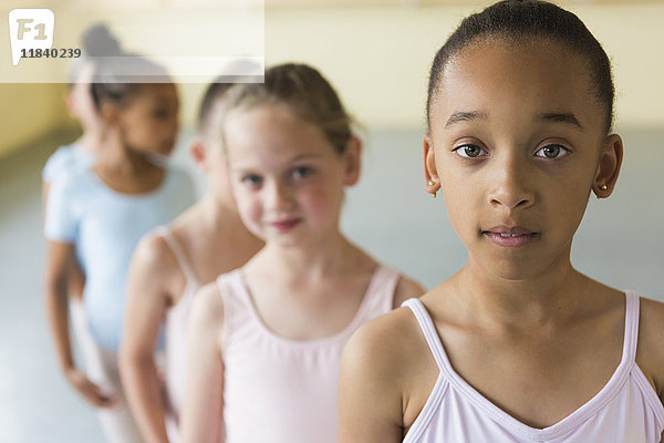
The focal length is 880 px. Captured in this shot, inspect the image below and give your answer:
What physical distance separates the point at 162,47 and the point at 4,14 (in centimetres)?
288

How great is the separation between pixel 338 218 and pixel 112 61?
86cm

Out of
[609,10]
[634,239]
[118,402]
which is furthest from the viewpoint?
[609,10]

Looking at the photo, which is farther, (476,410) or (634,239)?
(634,239)

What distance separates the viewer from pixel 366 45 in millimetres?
4691

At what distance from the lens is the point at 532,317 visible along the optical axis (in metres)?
0.78

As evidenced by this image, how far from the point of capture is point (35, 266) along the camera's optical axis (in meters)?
3.19

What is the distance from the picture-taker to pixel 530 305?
2.56 ft

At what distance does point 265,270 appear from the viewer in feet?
3.67

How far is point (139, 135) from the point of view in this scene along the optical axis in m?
1.72

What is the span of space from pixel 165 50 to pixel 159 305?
2.79m

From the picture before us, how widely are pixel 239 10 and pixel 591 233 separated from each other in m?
1.42

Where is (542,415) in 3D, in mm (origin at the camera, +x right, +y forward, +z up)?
(181, 759, -167)

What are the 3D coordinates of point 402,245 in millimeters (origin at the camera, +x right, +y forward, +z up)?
(247, 3109, -84)

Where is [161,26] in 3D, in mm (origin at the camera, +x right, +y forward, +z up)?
(-724, 3744, 828)

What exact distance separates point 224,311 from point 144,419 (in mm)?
374

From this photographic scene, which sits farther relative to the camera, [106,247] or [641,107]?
[641,107]

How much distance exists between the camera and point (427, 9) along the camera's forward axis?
4.11 m

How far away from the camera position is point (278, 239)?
3.52 ft

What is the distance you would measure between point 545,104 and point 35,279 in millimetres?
2681

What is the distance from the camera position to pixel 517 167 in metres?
0.68

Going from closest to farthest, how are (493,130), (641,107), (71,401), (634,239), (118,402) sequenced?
1. (493,130)
2. (118,402)
3. (71,401)
4. (634,239)
5. (641,107)

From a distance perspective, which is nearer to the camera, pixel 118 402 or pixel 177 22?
pixel 118 402
